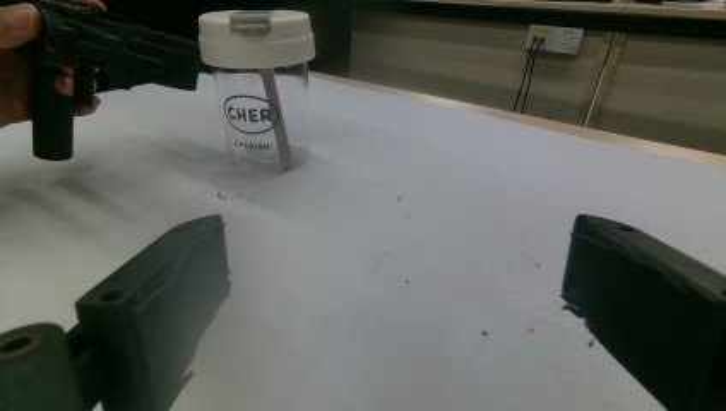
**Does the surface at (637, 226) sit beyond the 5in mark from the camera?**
yes

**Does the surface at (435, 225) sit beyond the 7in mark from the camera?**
yes

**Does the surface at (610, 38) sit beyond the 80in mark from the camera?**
no

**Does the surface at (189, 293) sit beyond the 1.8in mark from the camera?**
yes

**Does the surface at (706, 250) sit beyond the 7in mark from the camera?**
yes

